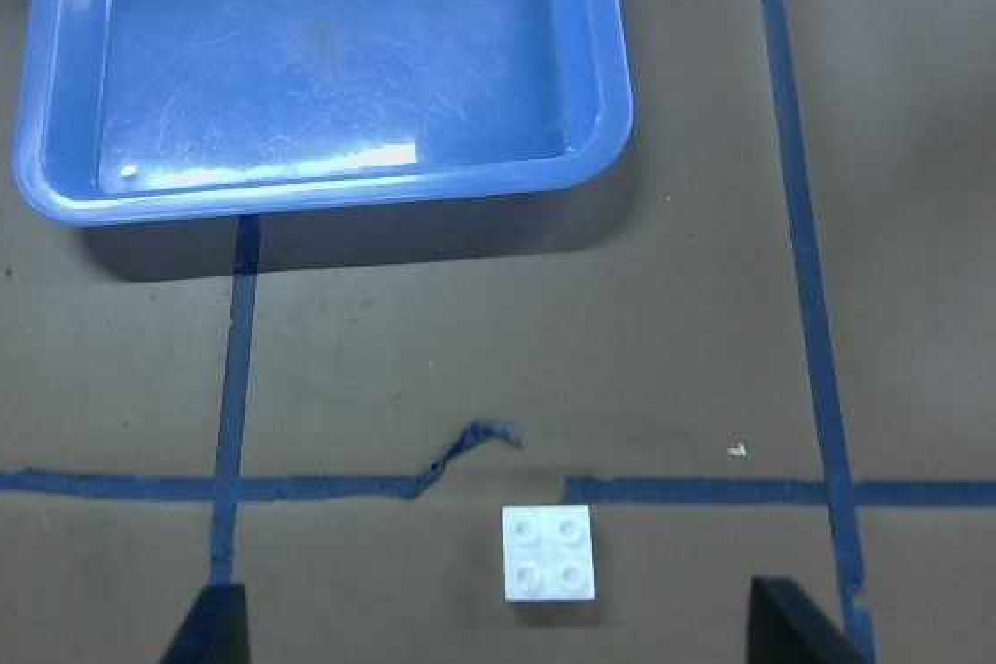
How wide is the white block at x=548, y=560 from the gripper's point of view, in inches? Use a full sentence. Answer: The white block at x=548, y=560 is approximately 1.2 in in width.
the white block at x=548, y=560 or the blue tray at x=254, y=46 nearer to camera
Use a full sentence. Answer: Between the white block at x=548, y=560 and the blue tray at x=254, y=46, the one that comes first in depth is the white block.
